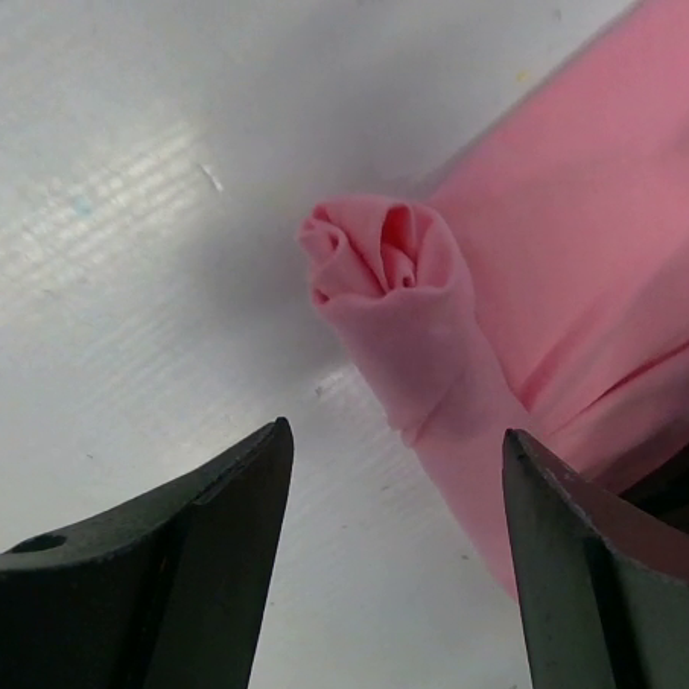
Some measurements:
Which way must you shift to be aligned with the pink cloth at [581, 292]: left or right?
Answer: Right
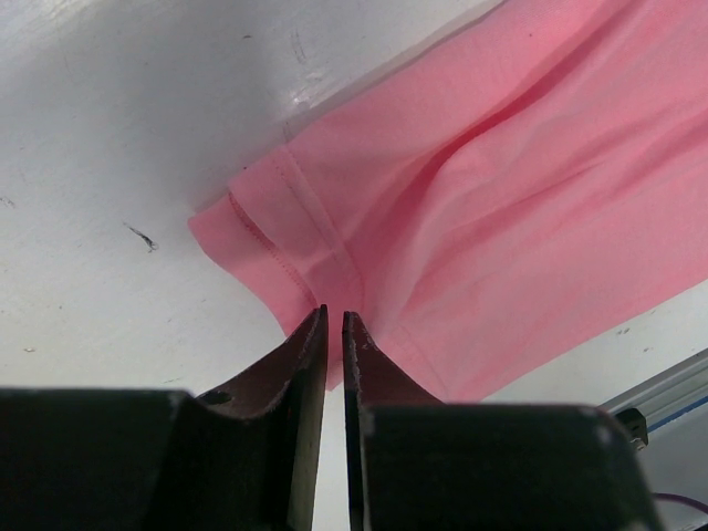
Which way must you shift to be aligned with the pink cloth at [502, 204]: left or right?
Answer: Right
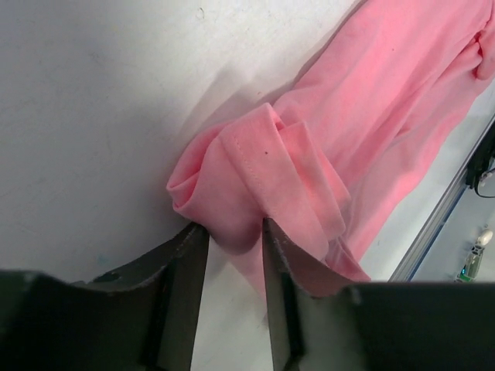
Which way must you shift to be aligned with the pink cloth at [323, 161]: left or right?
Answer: Right
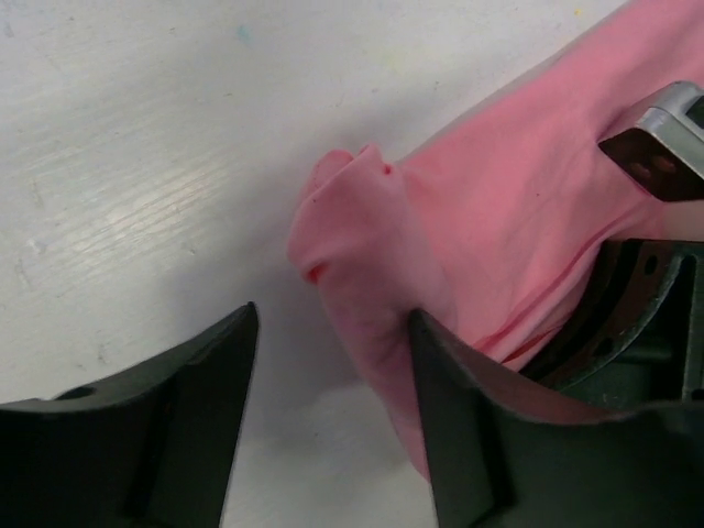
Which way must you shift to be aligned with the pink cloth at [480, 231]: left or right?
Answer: Right
